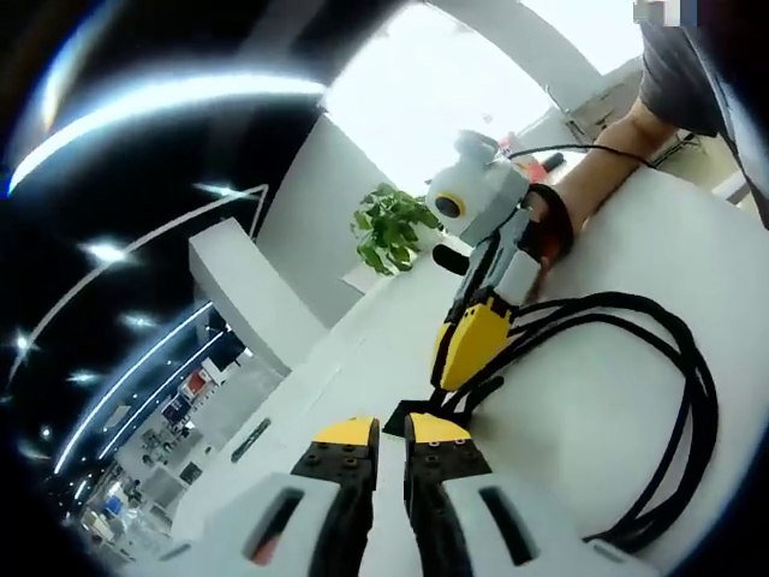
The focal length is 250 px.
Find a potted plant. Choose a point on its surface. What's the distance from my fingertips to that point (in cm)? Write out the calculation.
Where the fingertips would meet: at (388, 390), depth ≈ 12.4 cm
Potted plant: at (393, 222), depth ≈ 84.7 cm
Forward = object depth - fingertip depth = 84.7 - 12.4 = 72.3 cm
Right of the fingertips ≈ 0.3 cm
Down from the fingertips ≈ -29.0 cm
Total distance = √(forward² + right² + down²) = √(72.3² + 0.3² + (-29.0)²) = 77.9 cm
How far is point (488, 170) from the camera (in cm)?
16.6
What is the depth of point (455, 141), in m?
0.165
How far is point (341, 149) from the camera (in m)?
2.436
